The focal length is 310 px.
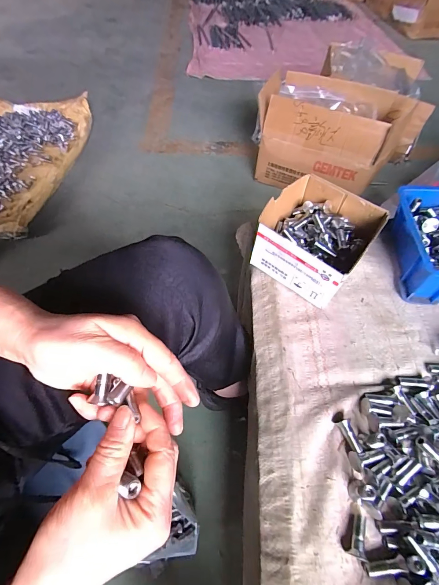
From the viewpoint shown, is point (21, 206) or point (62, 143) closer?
point (21, 206)

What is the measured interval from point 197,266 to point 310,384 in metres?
0.204

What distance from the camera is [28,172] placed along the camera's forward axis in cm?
105.7

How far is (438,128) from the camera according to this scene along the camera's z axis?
143.3 centimetres

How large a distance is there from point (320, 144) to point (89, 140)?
88.0cm

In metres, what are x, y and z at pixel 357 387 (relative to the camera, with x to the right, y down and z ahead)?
(0.168, 0.116, 0.375)

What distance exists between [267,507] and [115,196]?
3.221 ft

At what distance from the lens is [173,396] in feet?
0.810

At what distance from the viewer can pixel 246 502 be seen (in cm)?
44.3

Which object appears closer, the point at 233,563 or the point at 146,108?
the point at 233,563

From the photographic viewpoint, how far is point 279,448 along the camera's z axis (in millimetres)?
331

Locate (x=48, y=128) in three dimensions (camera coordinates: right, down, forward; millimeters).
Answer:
(-672, -644, 1207)

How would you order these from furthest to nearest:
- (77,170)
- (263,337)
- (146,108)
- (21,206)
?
(146,108) > (77,170) > (21,206) > (263,337)

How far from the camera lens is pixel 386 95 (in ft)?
3.167

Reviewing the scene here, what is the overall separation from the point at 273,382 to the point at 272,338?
0.059 m

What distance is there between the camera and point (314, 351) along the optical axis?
0.398 m

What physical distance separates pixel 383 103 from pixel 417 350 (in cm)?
93.9

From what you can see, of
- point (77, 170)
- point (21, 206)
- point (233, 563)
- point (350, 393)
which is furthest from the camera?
point (77, 170)

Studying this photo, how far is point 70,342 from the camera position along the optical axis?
0.202 m

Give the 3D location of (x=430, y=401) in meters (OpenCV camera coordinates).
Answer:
(0.249, 0.129, 0.362)

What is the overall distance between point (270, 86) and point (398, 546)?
1079mm

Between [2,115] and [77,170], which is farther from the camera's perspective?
[2,115]

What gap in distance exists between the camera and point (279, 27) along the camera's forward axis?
7.344 ft
